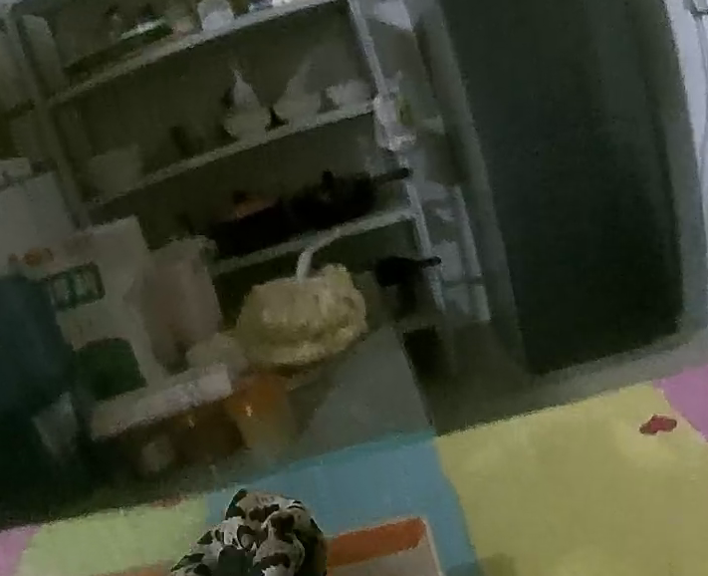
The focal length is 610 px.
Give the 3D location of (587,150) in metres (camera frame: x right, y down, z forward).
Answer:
(0.685, -0.422, 1.695)

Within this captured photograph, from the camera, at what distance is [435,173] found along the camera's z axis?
203.5 cm

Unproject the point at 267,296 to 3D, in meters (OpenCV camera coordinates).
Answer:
(-0.171, 0.016, 1.214)

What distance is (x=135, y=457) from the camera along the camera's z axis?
918 millimetres

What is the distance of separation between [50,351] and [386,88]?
120.3cm

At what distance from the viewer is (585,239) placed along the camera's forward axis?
1.773m

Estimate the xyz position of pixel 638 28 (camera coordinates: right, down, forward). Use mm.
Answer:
(899, -845, 1665)

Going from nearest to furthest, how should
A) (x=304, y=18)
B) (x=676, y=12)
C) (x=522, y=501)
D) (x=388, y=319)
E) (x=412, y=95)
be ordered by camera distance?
(x=522, y=501) < (x=388, y=319) < (x=676, y=12) < (x=304, y=18) < (x=412, y=95)

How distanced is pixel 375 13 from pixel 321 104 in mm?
485

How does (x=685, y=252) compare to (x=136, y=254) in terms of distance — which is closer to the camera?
(x=136, y=254)

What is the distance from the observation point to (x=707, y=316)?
1.936 m

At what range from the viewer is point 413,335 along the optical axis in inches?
80.61

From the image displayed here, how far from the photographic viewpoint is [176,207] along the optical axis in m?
2.018

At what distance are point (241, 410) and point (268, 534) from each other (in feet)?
2.708

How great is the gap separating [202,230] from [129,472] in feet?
3.507

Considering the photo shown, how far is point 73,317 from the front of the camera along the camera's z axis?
1.202 m

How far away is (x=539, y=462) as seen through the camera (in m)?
0.285

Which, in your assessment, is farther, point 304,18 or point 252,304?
point 304,18

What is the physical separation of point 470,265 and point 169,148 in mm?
1110

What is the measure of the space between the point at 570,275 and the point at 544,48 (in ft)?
2.216

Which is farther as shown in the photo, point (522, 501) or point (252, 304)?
point (252, 304)

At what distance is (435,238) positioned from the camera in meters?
2.092

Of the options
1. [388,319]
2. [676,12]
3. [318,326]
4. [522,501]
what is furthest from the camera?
[676,12]
